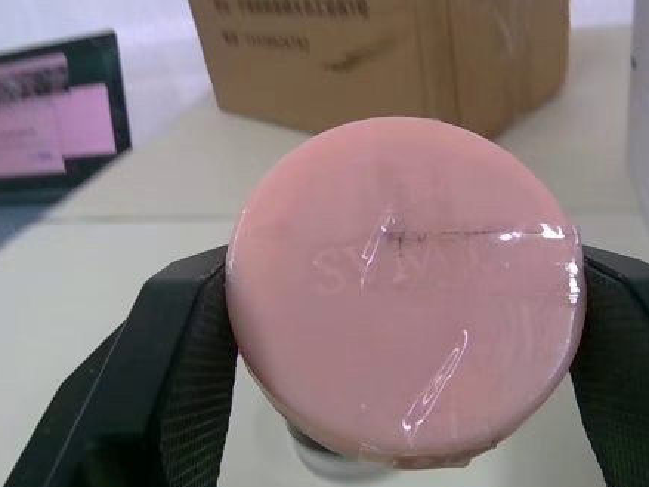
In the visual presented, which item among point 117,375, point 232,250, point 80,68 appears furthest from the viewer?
point 80,68

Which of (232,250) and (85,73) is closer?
(232,250)

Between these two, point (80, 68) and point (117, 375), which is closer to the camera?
point (117, 375)

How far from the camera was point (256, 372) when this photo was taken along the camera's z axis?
0.08 m

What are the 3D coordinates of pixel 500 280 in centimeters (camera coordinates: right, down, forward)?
(2.4, 0.5, 8.1)

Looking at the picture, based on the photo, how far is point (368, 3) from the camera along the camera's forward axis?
0.38 metres

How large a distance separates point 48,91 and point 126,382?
0.86 meters

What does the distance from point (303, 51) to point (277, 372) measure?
0.41 meters

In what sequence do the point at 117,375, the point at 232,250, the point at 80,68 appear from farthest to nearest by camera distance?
the point at 80,68
the point at 232,250
the point at 117,375

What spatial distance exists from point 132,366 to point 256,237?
0.03 meters

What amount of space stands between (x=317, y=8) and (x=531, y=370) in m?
0.39

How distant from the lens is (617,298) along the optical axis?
7.4cm

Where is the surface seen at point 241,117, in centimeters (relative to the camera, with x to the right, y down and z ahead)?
(-8.3, -12.5, 57.2)

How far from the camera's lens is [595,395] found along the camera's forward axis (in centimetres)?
8.1

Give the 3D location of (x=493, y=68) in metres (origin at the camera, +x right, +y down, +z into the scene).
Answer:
(0.117, -0.121, 0.392)

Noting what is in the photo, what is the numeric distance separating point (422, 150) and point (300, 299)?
0.097ft

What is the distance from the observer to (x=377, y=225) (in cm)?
8.5

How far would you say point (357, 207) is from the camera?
0.282ft

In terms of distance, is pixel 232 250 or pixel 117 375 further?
pixel 232 250

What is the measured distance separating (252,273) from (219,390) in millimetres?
16

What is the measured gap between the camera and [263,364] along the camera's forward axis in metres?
0.08

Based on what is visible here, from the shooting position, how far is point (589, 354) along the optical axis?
0.08 m

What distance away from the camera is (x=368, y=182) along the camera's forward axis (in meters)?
0.09
